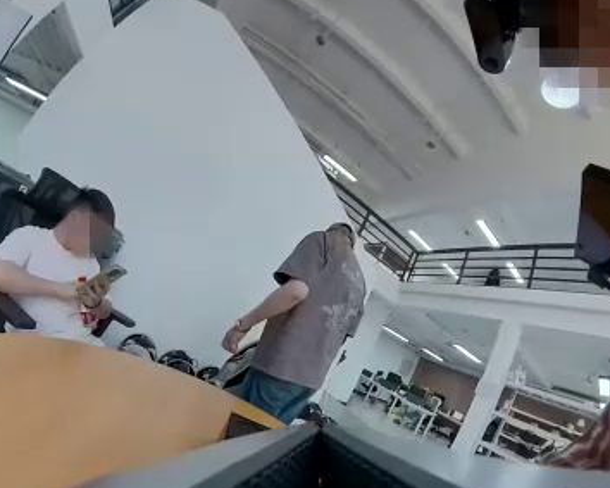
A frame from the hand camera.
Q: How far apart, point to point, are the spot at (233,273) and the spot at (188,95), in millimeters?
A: 1896 millimeters
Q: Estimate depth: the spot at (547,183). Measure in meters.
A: 3.794 meters
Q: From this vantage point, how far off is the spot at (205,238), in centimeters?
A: 238.4 centimeters
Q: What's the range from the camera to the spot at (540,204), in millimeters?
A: 4279 millimeters
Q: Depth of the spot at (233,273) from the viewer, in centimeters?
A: 245.6 centimeters
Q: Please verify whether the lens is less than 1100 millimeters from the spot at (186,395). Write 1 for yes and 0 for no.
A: 1
